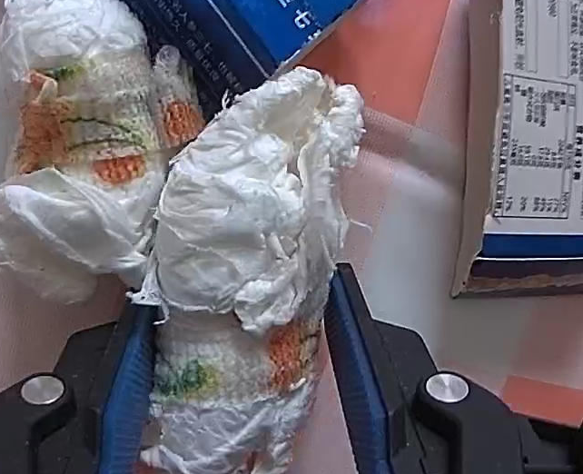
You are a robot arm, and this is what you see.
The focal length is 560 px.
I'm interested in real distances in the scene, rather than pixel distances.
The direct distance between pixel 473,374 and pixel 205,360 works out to 85 mm.
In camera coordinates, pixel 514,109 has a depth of 123 mm.
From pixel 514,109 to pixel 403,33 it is 36 mm.
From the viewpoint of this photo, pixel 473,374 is 152 mm away.
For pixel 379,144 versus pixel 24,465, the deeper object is pixel 379,144.
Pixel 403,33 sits 137 mm from the camera.
